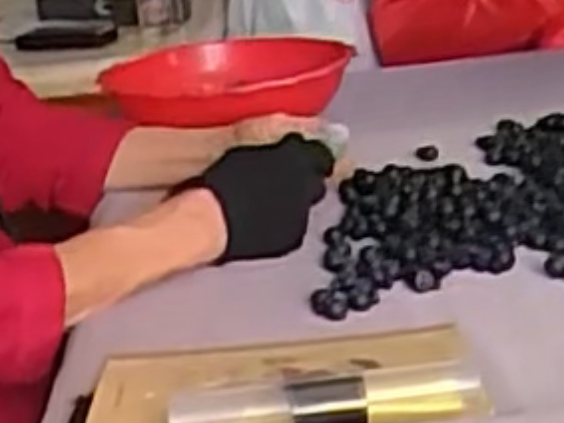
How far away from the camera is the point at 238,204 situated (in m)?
0.92

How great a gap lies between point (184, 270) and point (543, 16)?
1218 mm

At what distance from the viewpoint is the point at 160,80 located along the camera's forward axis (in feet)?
4.20

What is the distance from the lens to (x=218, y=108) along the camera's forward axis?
3.583 ft

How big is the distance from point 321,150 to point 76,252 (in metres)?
0.20

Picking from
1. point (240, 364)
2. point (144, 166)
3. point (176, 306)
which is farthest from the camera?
point (144, 166)

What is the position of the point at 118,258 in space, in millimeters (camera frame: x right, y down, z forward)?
(-109, 31, 837)

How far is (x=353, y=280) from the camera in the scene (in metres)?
0.82

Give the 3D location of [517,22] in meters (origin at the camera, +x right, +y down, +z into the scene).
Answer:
(0.359, -0.287, 1.952)

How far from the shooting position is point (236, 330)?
81.2cm

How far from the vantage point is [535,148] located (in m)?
1.05

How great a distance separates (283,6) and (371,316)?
1518 millimetres

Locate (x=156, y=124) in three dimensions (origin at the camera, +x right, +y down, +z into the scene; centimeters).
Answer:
(-10.8, -7.4, 108.5)

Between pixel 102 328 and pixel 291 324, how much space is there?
13.4 cm

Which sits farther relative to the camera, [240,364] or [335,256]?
[335,256]

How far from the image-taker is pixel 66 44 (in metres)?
2.09

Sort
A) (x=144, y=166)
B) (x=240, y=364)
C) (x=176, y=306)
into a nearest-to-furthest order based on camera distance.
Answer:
(x=240, y=364) < (x=176, y=306) < (x=144, y=166)

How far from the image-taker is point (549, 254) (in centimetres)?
83.8

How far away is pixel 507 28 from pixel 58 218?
42.29 inches

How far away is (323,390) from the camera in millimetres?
613

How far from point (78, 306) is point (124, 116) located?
302 mm

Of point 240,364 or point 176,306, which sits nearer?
point 240,364
